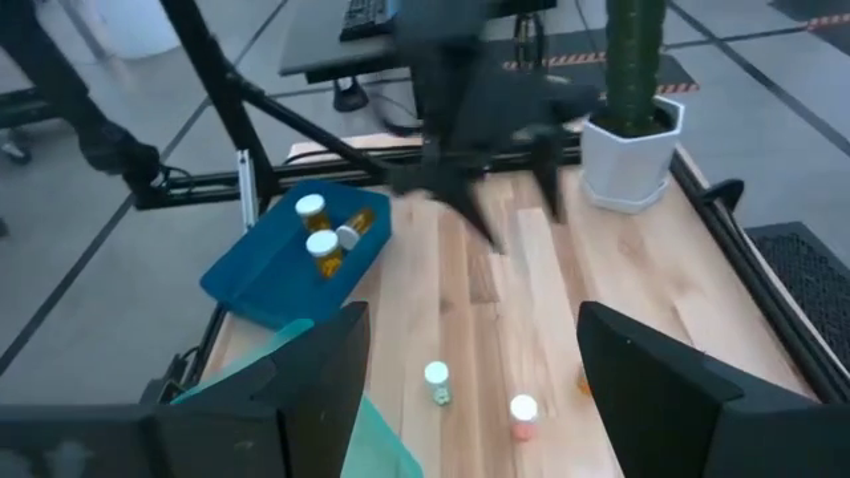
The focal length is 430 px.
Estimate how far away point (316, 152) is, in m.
0.894
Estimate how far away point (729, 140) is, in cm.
224.7
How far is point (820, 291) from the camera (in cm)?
85.0
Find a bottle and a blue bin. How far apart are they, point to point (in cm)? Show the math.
Bottle: pixel (323, 243), depth ≈ 62.9 cm
Blue bin: pixel (263, 279), depth ≈ 68.9 cm
Offset in the image plane ≈ 12.6 cm
Depth offset = 68.9 - 62.9 = 6.0 cm
Total distance = √(offset in the image plane² + depth offset²) = √(12.6² + 6.0²) = 14.0 cm
